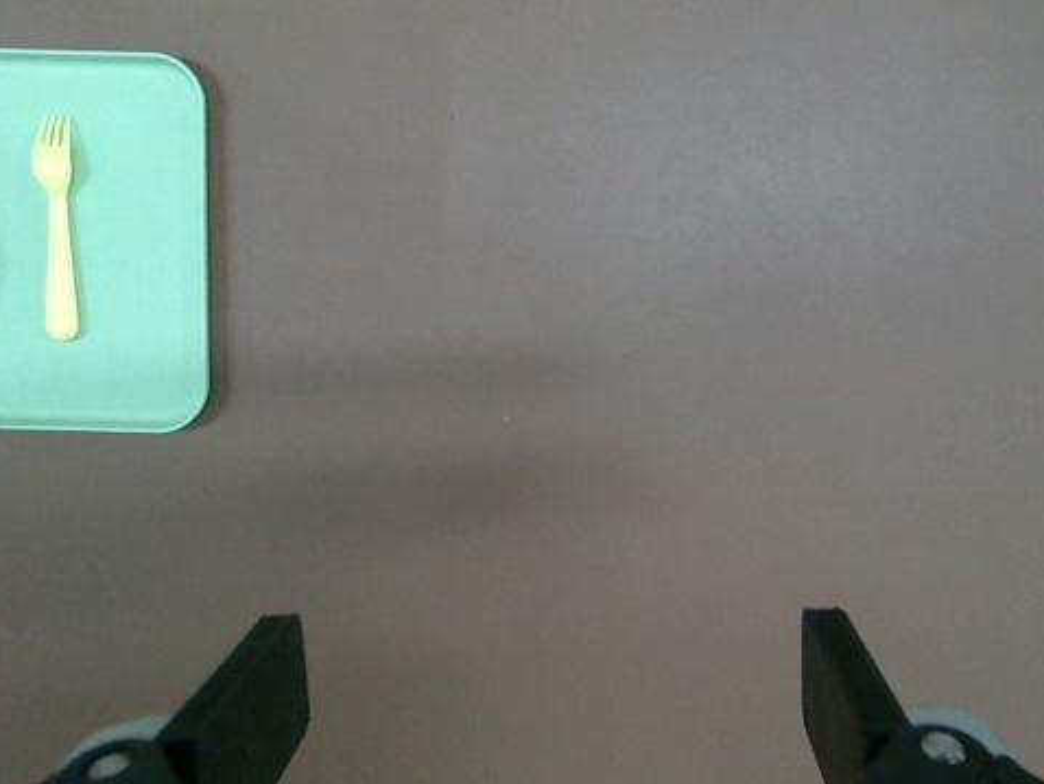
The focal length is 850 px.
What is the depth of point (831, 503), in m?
0.615
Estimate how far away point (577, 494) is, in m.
0.614
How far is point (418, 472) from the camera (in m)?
0.613
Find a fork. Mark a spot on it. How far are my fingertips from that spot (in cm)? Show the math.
Where the fingertips would meet: pixel (554, 623), depth ≈ 16.4 cm
Fork: pixel (53, 136), depth ≈ 58.6 cm
Forward = object depth − fingertip depth = 58.6 − 16.4 = 42.2 cm
Right of the fingertips ≈ -37.9 cm
Down from the fingertips ≈ -18.5 cm
Distance = √(forward² + right² + down²) = √(42.2² + (-37.9)² + (-18.5)²) = 59.7 cm
